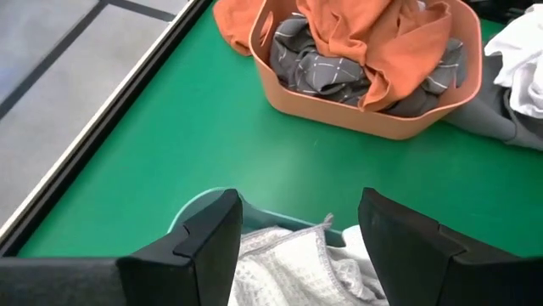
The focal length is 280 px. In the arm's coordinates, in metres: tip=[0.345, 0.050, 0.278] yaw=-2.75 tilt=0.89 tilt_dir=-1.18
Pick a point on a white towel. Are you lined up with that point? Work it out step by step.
White towel: at (297, 272)
Where the gripper would land if lowered vertically: (286, 269)
Gap right in the image ≈ 0.010 m
Gap up in the image ≈ -0.003 m
Image right, in the arm's axes = (cos(yaw), sin(yaw)) = (cos(-2.75), sin(-2.75)) = (-0.924, -0.382)
Image up, in the arm's axes = (-sin(yaw), cos(yaw)) = (0.382, -0.924)
Move = gap right × image right + gap up × image up = 0.010 × (-0.924, -0.382) + (-0.003) × (0.382, -0.924) = (-0.010, -0.001) m
Goal = tip + move = (0.345, 0.050) + (-0.010, -0.001) = (0.335, 0.049) m
Distance to move = √((-0.010)² + (-0.001)²) = 0.010 m
Lined up (within 0.02 m)? 0.010 < 0.02, so yes
